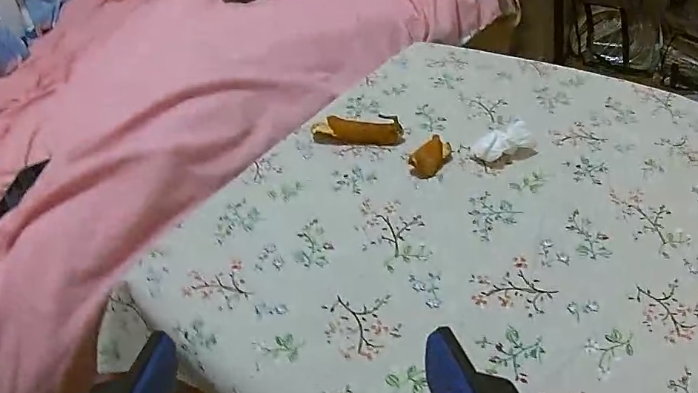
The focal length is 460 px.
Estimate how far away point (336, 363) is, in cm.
27.4
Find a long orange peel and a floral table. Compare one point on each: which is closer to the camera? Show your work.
Long orange peel: at (359, 130), depth ~ 44.2 cm
Floral table: at (561, 262), depth ~ 28.3 cm
Comparison: 28.3 < 44.2
Closer to the camera: floral table
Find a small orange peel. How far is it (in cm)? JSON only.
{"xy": [429, 156], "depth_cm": 38.4}
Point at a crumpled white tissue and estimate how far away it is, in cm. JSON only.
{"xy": [502, 143], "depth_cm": 36.7}
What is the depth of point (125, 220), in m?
0.41
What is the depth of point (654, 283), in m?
0.24
